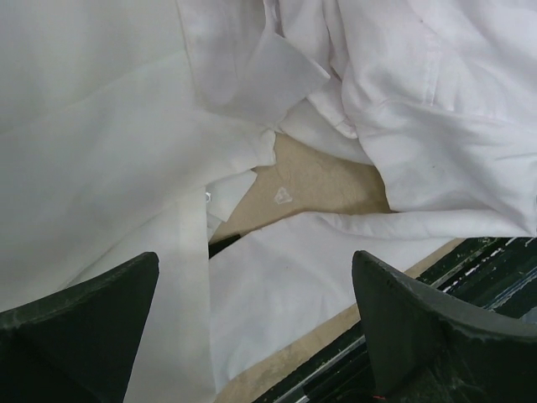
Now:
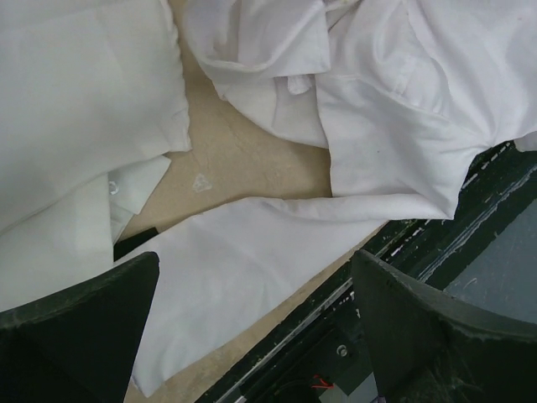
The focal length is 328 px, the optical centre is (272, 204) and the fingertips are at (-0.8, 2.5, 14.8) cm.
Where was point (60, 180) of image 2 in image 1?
[168, 191]
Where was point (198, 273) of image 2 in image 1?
[261, 282]
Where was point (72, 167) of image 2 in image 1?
[178, 180]
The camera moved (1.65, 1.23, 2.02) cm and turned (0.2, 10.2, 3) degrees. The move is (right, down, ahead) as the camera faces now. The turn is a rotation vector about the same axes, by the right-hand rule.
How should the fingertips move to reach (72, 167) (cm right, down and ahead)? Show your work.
In image 1: (178, 180)
Lens distortion: small, but the point shifts too little to triangulate reliably
Depth by eye ≈ 21.4 cm
Right of the camera ≈ -13.2 cm
Down from the camera ≈ -2.4 cm
Offset = (right, down, depth) - fingertips = (-13.2, -2.4, 21.4) - (-0.8, 2.5, 14.8) = (-12.4, -4.9, 6.6) cm
Would closing now pinch that exact spot? no
